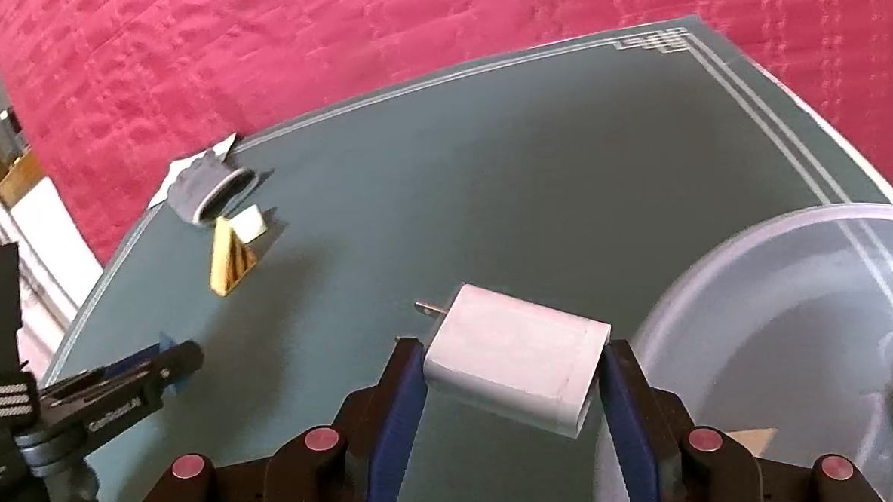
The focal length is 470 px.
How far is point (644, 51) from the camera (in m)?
0.44
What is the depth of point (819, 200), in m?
0.23
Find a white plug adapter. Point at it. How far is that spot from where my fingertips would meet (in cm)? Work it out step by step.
Where the fingertips would meet: at (514, 356), depth ≈ 12.9 cm
White plug adapter: at (517, 367), depth ≈ 10.9 cm
Forward = object depth - fingertip depth = 10.9 - 12.9 = -2.0 cm
Right of the fingertips ≈ 0.1 cm
Down from the fingertips ≈ -0.3 cm
Distance = √(forward² + right² + down²) = √((-2.0)² + 0.1² + (-0.3)²) = 2.0 cm
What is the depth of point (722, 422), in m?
0.16
